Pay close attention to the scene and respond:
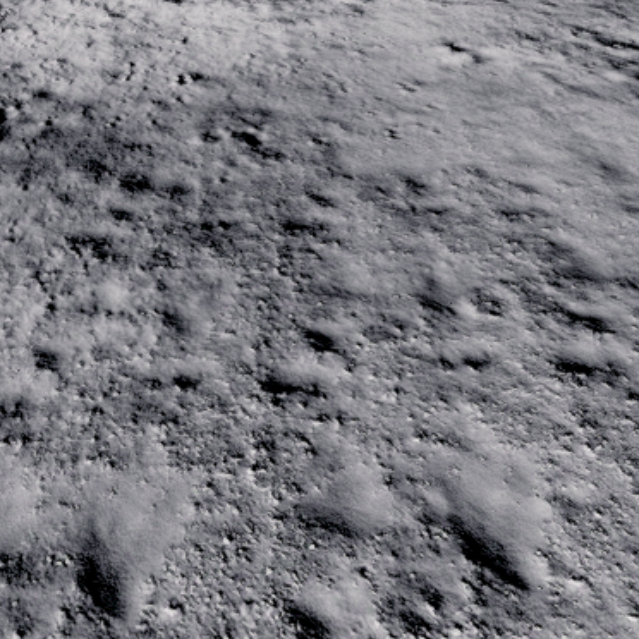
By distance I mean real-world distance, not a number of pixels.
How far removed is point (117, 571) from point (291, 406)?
275cm

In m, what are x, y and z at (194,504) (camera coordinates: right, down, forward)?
(-1.42, 2.18, 6.46)

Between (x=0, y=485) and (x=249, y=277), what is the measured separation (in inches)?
185

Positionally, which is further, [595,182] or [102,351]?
[595,182]

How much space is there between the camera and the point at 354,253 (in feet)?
32.5

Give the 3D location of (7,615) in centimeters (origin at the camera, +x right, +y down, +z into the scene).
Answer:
(-314, 304, 577)

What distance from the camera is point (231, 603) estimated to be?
217 inches

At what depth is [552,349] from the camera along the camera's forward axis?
7.60 meters

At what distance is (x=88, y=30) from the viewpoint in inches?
897

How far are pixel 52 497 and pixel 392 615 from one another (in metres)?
4.27

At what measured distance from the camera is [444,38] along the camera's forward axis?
18662mm

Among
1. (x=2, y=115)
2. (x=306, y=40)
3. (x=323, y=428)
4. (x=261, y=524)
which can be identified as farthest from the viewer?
(x=306, y=40)

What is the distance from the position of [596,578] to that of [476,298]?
180 inches

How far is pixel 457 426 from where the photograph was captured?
22.3ft

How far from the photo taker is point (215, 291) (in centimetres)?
953

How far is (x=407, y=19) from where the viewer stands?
812 inches

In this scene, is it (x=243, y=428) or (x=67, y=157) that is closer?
(x=243, y=428)

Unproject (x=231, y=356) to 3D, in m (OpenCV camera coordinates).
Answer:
(-1.26, 0.58, 8.28)

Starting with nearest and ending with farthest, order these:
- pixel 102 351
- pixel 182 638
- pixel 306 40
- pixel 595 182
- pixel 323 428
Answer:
pixel 182 638 → pixel 323 428 → pixel 102 351 → pixel 595 182 → pixel 306 40

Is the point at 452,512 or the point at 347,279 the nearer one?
the point at 452,512

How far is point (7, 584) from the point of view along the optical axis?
6026 millimetres

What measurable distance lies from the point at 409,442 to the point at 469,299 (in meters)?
2.94

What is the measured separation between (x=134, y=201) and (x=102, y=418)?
19.4 feet
